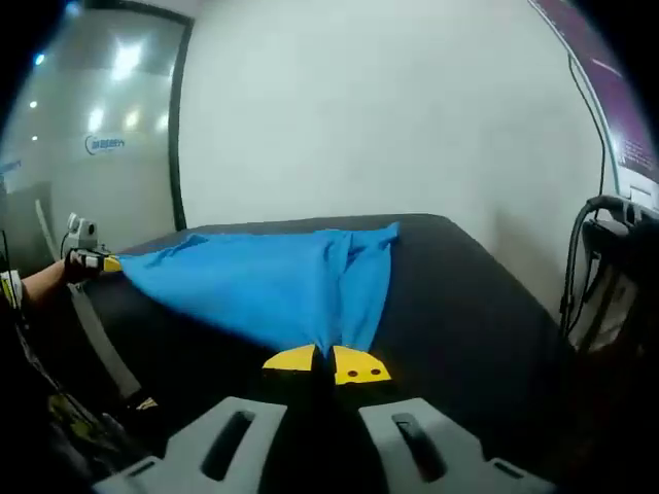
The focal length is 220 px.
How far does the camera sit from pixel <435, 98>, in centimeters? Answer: Its depth is about 52.0 cm.
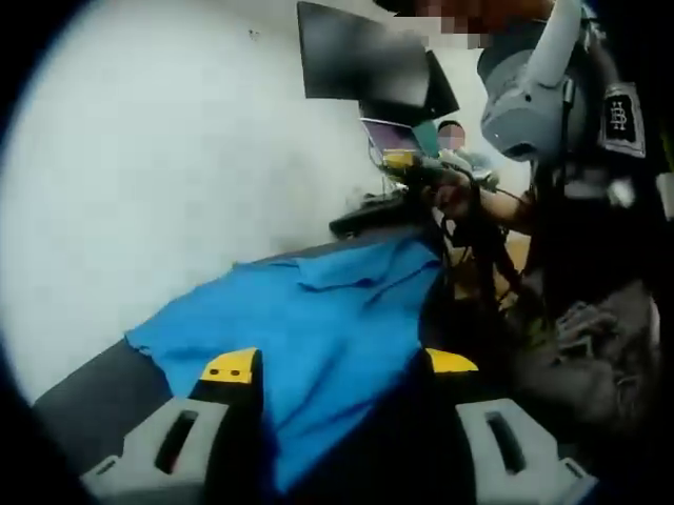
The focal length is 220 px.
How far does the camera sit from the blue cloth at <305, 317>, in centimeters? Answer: Its depth is about 24.3 cm.
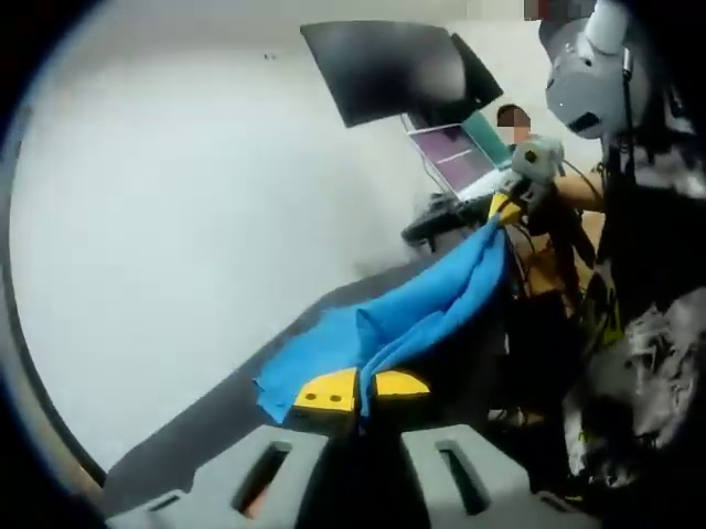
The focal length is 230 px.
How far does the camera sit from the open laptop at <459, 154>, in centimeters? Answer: Its depth is about 64.4 cm.
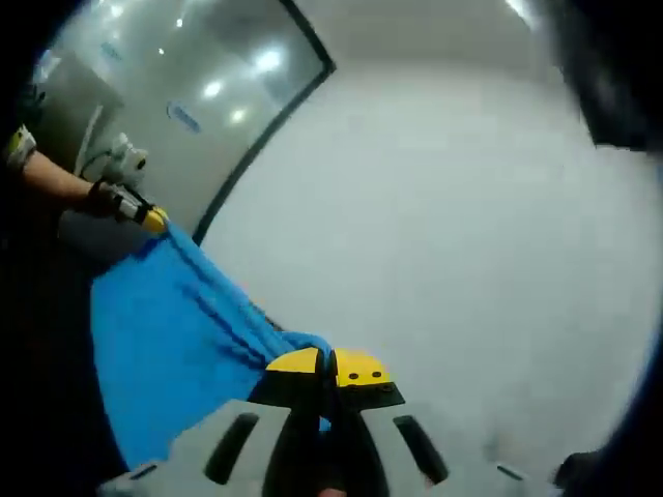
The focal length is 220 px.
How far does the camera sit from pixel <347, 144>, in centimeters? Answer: Its depth is about 81.5 cm.
